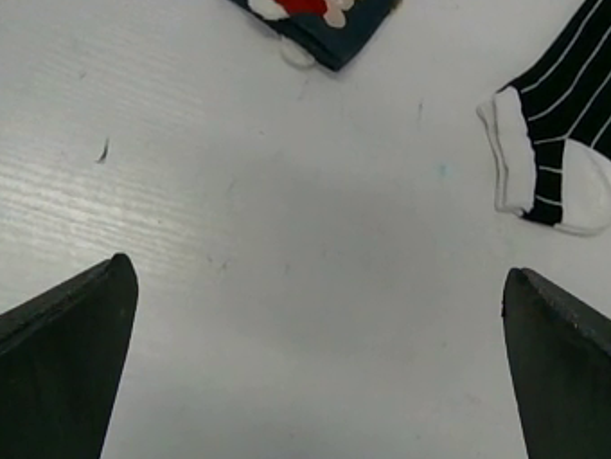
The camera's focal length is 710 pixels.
(1) Estimate the camera's range to the black-and-white striped sock located at <601, 85>. (Unit: m) Just the number.
Solution: 0.397
(2) Could you estimate how far the point at <279, 236> is from the camera, in m? Just the number.
Solution: 0.355
(3) Range to the point at <301, 2>, in m? Just the number.
Solution: 0.359
